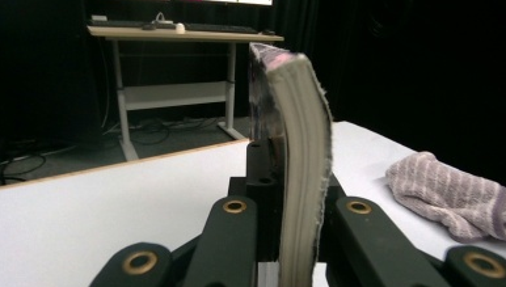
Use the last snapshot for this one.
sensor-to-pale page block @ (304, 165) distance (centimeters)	6.1
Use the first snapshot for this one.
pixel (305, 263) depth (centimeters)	6.6
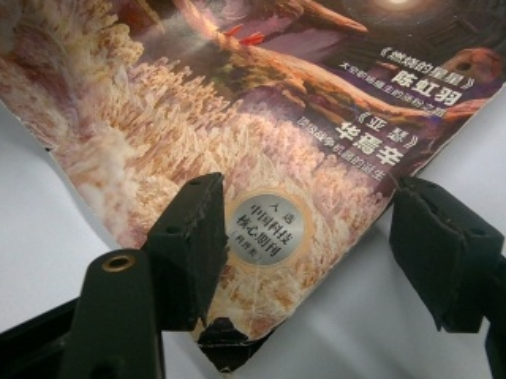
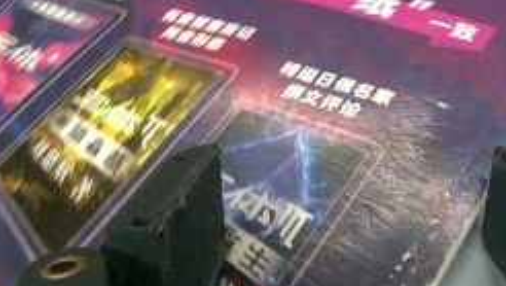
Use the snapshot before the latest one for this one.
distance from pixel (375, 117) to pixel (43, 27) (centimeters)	13.5
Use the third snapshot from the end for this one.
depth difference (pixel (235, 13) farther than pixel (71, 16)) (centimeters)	77.6
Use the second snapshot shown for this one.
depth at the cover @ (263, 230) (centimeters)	10.9
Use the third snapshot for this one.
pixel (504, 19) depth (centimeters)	13.1
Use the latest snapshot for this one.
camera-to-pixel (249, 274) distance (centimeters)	9.8
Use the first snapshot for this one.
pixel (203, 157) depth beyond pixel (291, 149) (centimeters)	40.6
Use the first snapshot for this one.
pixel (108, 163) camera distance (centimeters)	156.2
